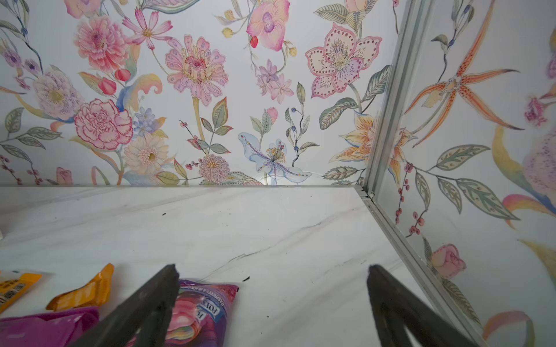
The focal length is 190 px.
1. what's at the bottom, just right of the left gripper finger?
a shiny pink and purple packet
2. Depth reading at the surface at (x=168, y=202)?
~49.4cm.
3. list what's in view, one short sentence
A few shiny packets on a white marble-look surface, flower-patterned panels behind and to the right, and two dark blurry gripper fingers at the bottom.
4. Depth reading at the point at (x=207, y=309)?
~24.4cm.
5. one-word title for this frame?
Floral
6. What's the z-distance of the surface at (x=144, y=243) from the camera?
~38.3cm.
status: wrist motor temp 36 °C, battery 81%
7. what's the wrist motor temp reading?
36 °C
